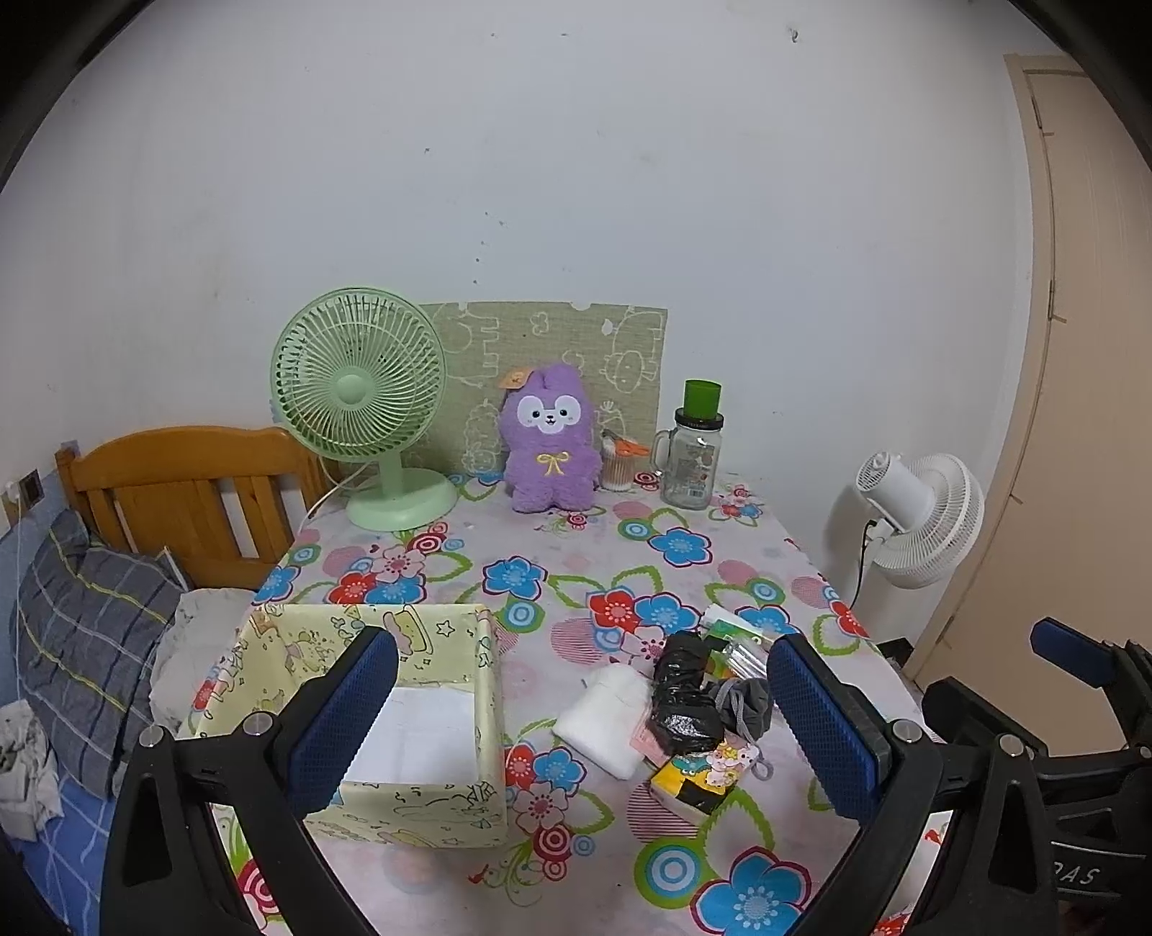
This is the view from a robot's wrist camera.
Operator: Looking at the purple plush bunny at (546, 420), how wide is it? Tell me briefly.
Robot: 4.9 in
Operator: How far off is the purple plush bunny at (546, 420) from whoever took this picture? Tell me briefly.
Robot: That's 24.3 in.
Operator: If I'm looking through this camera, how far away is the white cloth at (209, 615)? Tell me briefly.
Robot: Roughly 18.7 in.
